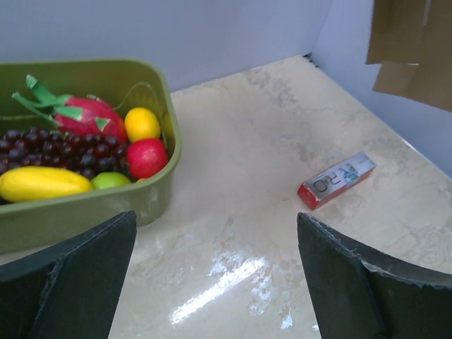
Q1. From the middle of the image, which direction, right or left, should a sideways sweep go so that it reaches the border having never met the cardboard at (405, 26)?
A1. left

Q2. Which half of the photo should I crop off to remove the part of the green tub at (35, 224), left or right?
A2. left

